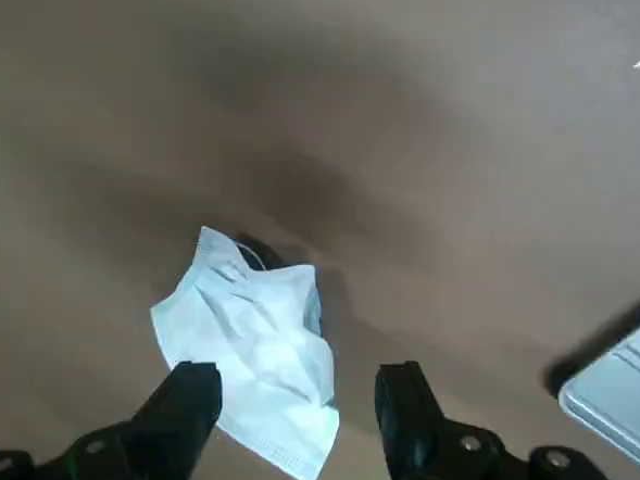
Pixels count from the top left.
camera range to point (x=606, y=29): 19.4 centimetres
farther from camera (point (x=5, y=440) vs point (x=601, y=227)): point (x=5, y=440)
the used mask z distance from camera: 29.7 centimetres
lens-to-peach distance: not in view
